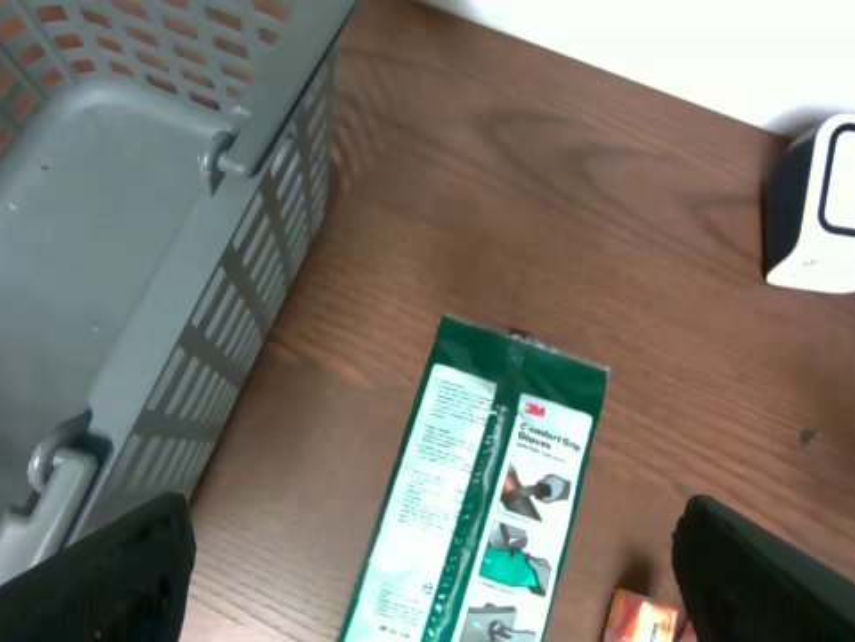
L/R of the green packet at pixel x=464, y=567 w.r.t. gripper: right
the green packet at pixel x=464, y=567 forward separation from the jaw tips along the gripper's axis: 0.216m
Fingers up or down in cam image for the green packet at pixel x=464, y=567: down
